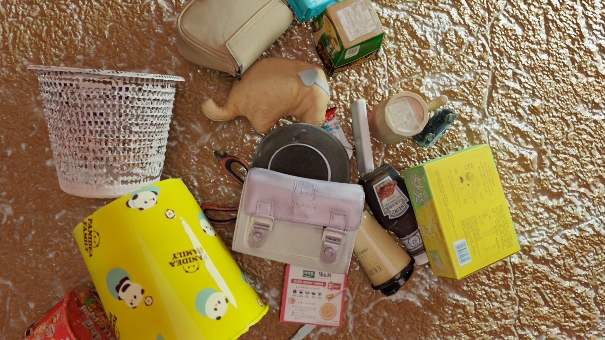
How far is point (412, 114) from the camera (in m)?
0.746
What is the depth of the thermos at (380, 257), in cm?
78.6
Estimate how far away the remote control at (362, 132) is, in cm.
80.3
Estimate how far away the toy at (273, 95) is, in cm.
77.6
